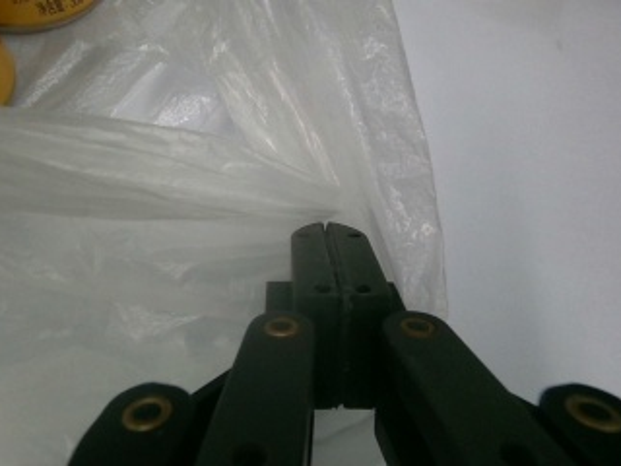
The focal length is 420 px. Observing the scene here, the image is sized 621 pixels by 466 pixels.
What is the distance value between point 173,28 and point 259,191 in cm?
6.9

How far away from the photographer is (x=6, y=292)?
0.125 meters

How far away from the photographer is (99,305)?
0.127 metres

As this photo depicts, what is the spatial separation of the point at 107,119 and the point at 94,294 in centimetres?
5.8

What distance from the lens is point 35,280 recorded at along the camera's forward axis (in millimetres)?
128

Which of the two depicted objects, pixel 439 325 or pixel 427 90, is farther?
pixel 427 90

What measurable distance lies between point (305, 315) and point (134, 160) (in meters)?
0.088

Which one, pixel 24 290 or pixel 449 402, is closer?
pixel 449 402

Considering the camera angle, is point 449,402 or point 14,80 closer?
point 449,402

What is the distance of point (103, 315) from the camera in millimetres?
126

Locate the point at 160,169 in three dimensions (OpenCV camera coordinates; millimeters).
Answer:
(-49, -21, 135)

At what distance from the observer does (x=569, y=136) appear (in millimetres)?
145

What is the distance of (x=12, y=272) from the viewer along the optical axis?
0.128 m

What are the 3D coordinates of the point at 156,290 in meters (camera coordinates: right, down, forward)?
(-0.048, 0.018, 0.129)

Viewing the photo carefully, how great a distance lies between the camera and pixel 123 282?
0.129 m

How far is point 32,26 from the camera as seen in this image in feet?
0.455

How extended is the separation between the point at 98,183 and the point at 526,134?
0.142m
